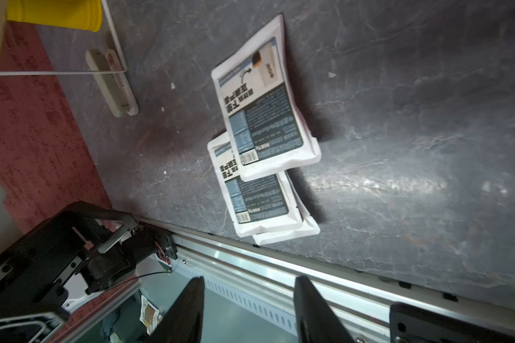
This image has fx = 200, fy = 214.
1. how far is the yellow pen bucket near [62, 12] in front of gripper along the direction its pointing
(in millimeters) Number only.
305
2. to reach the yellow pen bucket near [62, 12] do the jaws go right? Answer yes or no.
no
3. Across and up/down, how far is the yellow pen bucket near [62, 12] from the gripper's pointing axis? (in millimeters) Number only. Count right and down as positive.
(-278, -156)
